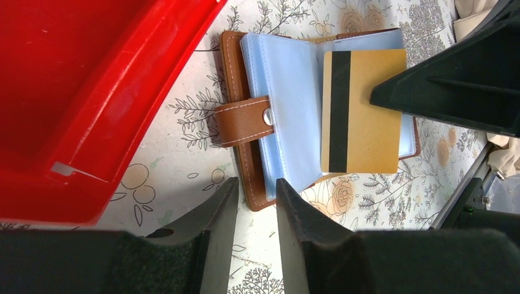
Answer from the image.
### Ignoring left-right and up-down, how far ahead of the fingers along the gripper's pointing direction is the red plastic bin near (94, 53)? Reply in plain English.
About 2.1 centimeters, forward only.

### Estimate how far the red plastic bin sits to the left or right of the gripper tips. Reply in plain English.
Estimate: 6.9 centimeters left.

